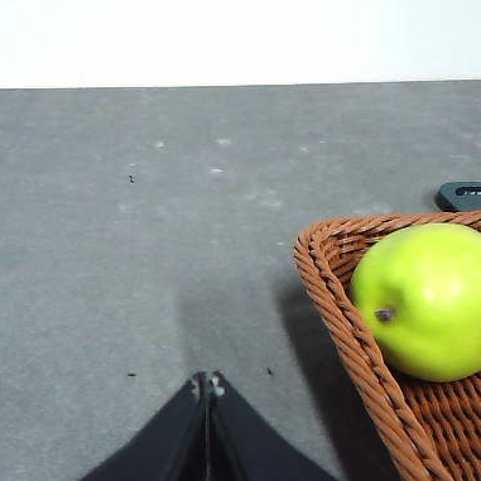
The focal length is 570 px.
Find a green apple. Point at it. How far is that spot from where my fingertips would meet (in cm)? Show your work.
Where the fingertips would meet: at (207, 391), depth ≈ 13.3 cm
Green apple: at (432, 288), depth ≈ 24.5 cm
Ahead = object depth - fingertip depth = 24.5 - 13.3 = 11.2 cm
Right of the fingertips ≈ 9.6 cm
Down from the fingertips ≈ -2.2 cm
Distance = √(ahead² + right² + down²) = √(11.2² + 9.6² + (-2.2)²) = 14.9 cm
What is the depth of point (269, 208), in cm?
46.7
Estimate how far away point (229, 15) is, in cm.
70.2
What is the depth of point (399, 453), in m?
0.187
